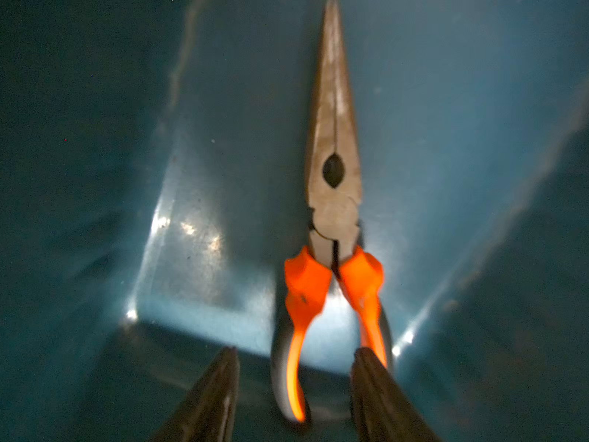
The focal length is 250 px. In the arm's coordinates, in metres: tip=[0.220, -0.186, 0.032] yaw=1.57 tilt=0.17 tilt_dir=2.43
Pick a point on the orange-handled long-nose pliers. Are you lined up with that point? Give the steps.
Orange-handled long-nose pliers: at (333, 253)
Where the gripper would land: (295, 347)
Gap right in the picture ≈ 0.014 m
Gap up in the picture ≈ 0.036 m
Picture right, in the arm's axes = (cos(yaw), sin(yaw)) = (cos(1.57), sin(1.57)) = (0.001, 1.000)
Picture up, in the arm's axes = (-sin(yaw), cos(yaw)) = (-1.000, 0.001)
Move = gap right × picture right + gap up × picture up = 0.014 × (0.001, 1.000) + 0.036 × (-1.000, 0.001) = (-0.036, 0.014) m
New position = tip + move = (0.220, -0.186) + (-0.036, 0.014) = (0.184, -0.172) m
Distance to move = √((-0.036)² + 0.014²) = 0.039 m
Lined up (within 0.02 m)? 0.039 ≥ 0.02, so no
